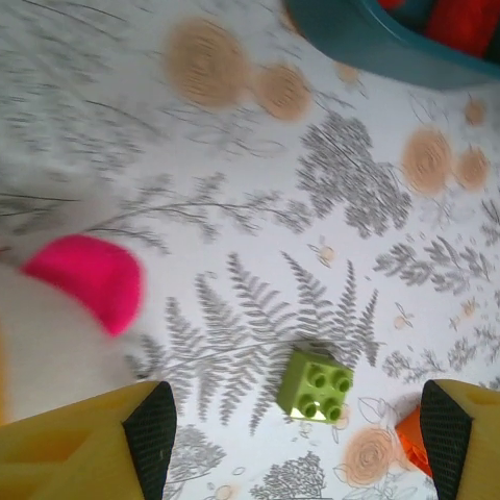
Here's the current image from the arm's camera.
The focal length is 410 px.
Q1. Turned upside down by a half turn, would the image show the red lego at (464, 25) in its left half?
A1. yes

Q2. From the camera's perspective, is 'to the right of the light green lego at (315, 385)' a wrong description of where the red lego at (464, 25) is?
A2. no

